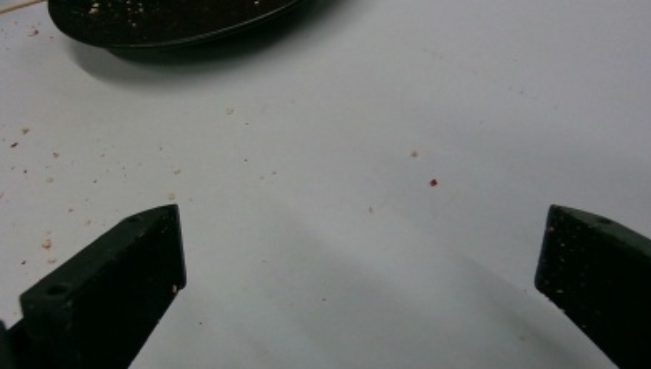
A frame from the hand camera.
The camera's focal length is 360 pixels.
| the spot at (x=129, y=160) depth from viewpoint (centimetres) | 17 |
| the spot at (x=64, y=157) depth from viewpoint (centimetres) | 18 |
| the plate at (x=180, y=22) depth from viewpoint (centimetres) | 20 |
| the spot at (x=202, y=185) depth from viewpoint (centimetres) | 15 |
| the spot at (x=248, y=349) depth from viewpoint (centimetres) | 11 |
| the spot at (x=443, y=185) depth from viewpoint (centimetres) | 14 |
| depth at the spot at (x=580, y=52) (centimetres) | 17 |
